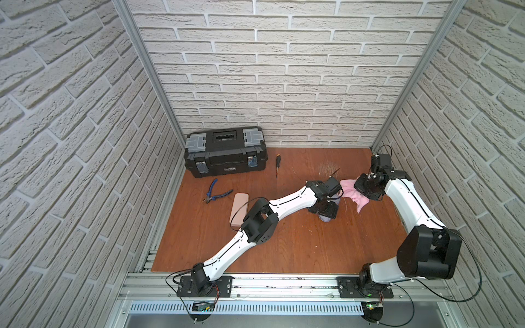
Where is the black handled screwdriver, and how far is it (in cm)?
(277, 160), 114.2 cm
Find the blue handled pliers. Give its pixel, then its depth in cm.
(209, 197), 98.4 cm
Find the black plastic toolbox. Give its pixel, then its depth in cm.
(241, 150), 97.4 cm
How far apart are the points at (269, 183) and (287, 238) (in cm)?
29.9
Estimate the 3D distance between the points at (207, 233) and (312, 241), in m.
0.471
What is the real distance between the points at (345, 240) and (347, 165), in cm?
44.3
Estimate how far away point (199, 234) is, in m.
0.890
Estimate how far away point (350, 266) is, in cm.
81.4
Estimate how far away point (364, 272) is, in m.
0.678
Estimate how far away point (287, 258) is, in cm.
82.6
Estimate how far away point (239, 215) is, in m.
0.914
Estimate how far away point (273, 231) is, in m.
0.628
